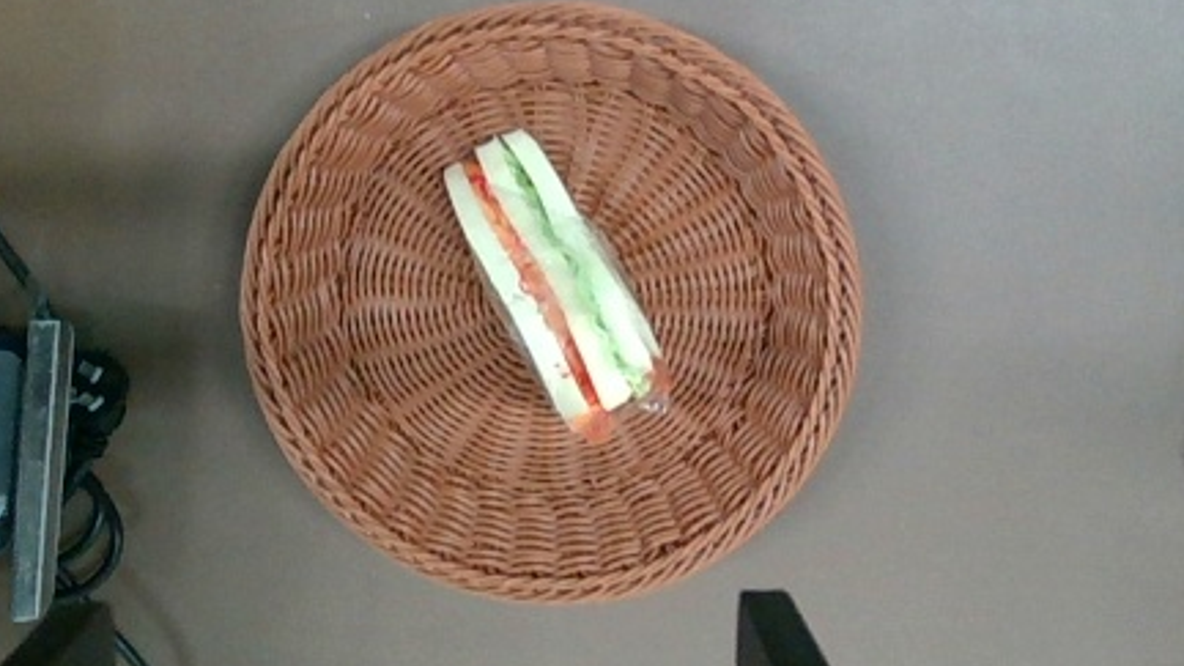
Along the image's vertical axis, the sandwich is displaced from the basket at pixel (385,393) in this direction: up.
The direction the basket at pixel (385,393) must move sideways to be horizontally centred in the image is right.
